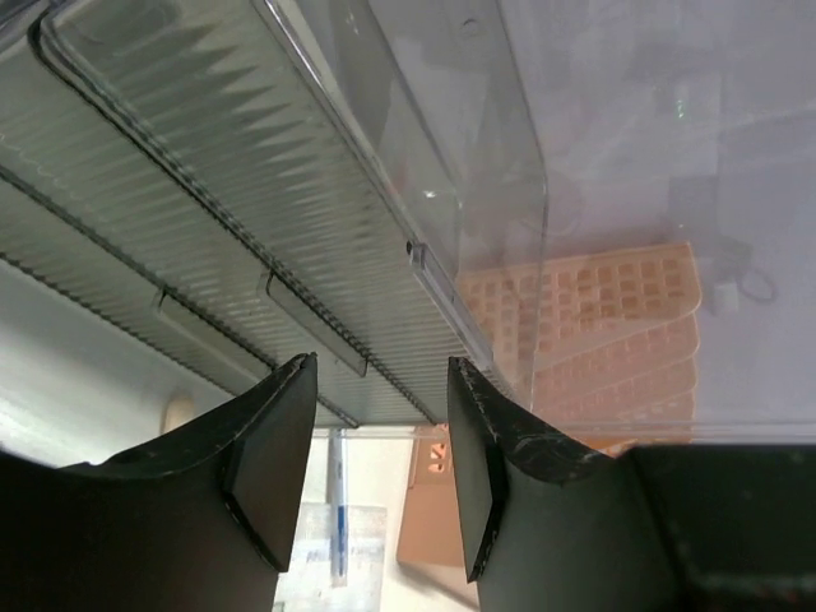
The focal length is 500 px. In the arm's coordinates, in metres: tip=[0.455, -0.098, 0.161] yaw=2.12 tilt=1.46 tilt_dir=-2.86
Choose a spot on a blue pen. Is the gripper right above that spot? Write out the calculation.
Blue pen: at (338, 471)
Going straight down, the gripper lands at: (63, 405)
Gap right in the picture ≈ 0.208 m
Gap up in the picture ≈ -0.007 m
Picture right, in the arm's axes = (cos(yaw), sin(yaw)) = (cos(2.12), sin(2.12)) = (-0.522, 0.853)
Picture up, in the arm's axes = (-sin(yaw), cos(yaw)) = (-0.853, -0.522)
Move = gap right × picture right + gap up × picture up = 0.208 × (-0.522, 0.853) + (-0.007) × (-0.853, -0.522) = (-0.103, 0.181) m
Target = tip + move = (0.455, -0.098) + (-0.103, 0.181) = (0.352, 0.083) m
Distance to move = √((-0.103)² + 0.181²) = 0.208 m
Lined up (within 0.02 m)? 0.208 ≥ 0.02, so no
